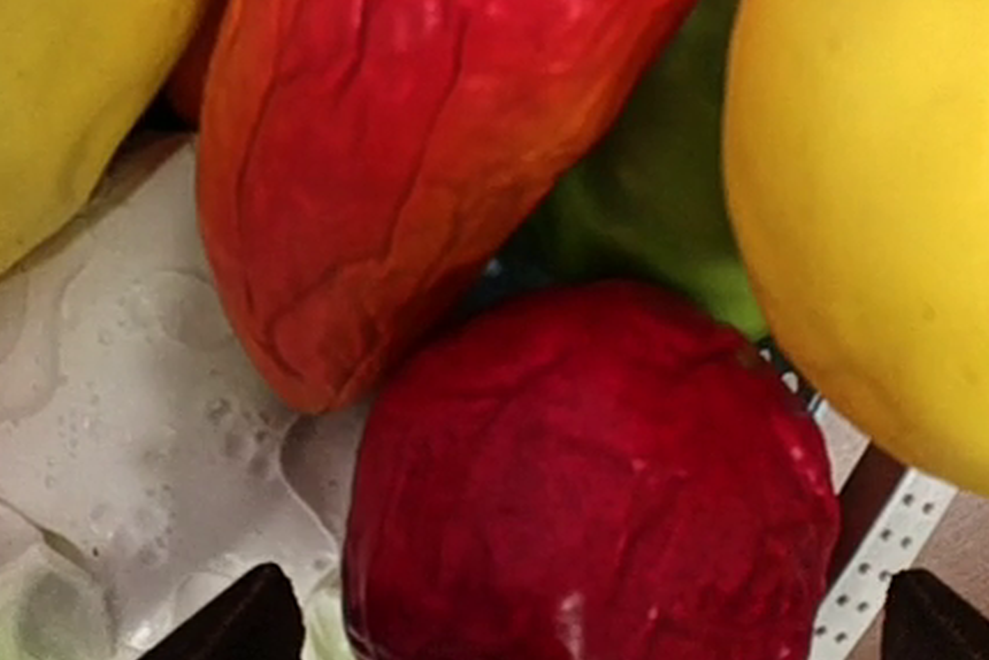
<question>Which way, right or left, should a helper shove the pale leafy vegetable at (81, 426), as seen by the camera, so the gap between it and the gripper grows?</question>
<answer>Left.</answer>
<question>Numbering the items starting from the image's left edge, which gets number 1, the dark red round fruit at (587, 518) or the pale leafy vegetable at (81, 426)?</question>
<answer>The pale leafy vegetable.</answer>
